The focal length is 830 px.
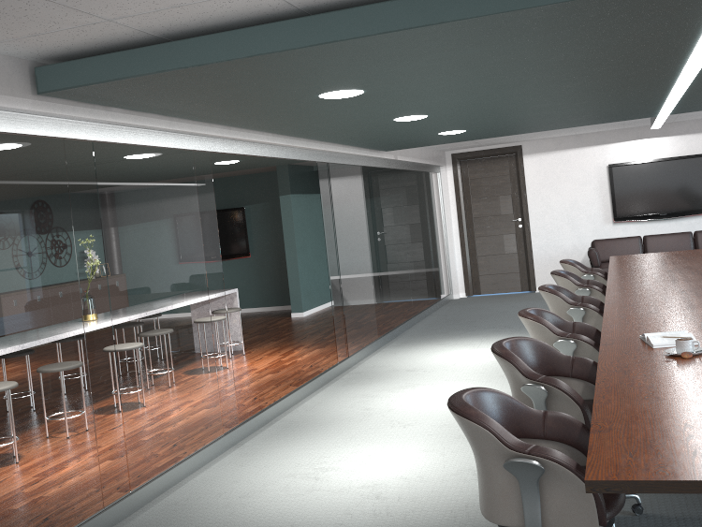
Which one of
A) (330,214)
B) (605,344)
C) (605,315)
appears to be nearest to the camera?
(605,344)

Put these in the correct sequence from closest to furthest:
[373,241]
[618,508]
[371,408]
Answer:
[618,508] < [371,408] < [373,241]

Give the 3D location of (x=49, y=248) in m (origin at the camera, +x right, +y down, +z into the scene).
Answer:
(-1.37, -0.07, 3.77)

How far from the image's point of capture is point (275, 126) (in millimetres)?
5658

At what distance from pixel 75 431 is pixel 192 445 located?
3.58 ft

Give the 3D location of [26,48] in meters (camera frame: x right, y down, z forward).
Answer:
(-1.33, -0.89, 3.37)

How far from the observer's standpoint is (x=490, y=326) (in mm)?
9243

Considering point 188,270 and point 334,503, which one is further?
point 188,270

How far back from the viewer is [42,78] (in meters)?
3.56

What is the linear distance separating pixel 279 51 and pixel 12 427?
1900mm

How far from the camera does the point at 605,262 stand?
11.0 meters

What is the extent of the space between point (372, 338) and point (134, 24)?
5537mm

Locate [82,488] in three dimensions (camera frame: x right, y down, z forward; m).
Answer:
(-1.24, 1.04, 3.88)

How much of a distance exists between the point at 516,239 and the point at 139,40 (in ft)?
30.6

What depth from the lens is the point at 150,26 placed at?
324 cm

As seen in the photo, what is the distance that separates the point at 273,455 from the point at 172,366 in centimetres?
83

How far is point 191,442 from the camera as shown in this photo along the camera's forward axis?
4.84 meters

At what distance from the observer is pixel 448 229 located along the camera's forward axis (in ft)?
40.2

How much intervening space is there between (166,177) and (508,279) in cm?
821

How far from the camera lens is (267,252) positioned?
13.3 m

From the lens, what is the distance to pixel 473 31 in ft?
10.5

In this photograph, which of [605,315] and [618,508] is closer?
[618,508]

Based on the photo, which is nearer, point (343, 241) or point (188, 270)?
point (188, 270)
